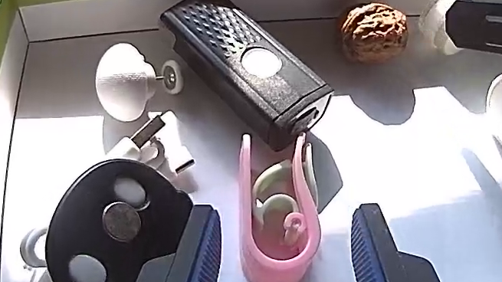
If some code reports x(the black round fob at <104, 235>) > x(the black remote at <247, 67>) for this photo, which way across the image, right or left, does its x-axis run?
left
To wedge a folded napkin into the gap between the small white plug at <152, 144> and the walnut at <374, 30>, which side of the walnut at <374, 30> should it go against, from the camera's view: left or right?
left
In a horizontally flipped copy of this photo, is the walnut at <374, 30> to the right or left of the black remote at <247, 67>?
left
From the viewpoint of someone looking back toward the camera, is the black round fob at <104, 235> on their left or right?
right
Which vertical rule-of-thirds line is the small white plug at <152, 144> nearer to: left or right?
left
